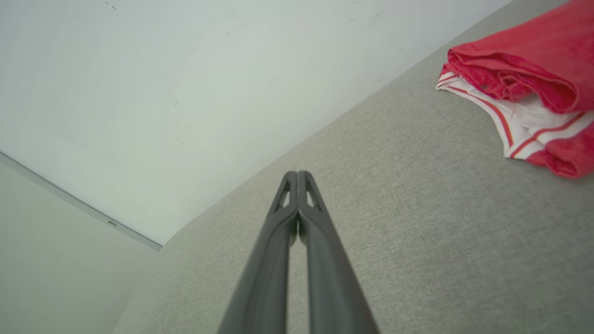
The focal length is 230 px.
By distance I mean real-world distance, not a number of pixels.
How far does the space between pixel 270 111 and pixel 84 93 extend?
56.9 centimetres

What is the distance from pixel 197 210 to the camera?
928 mm

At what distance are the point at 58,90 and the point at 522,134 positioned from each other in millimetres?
1047

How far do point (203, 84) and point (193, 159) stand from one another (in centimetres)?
27.2

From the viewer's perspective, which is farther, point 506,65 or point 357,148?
point 357,148

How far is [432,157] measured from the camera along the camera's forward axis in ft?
0.703

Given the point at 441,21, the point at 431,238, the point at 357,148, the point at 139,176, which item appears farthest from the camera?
the point at 139,176

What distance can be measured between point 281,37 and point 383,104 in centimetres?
32.9

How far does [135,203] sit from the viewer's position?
37.03 inches

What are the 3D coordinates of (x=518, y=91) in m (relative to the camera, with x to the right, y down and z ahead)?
(0.167, -0.054, 0.162)

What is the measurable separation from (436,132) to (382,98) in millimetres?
158

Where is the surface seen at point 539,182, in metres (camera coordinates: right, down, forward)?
(0.165, 0.013, 0.145)

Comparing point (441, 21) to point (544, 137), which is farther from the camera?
point (441, 21)

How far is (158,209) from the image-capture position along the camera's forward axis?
95.1 cm

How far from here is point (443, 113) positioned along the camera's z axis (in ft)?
0.799

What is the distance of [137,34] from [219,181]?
1.606ft

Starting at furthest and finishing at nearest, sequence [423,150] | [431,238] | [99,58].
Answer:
[99,58]
[423,150]
[431,238]

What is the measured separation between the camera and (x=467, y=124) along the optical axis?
213 mm

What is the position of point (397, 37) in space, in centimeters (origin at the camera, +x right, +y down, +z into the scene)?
(23.8, -29.3, 51.8)

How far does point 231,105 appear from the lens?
25.54 inches

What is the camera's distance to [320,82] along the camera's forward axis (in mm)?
593

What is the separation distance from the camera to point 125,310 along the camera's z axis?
0.561 meters
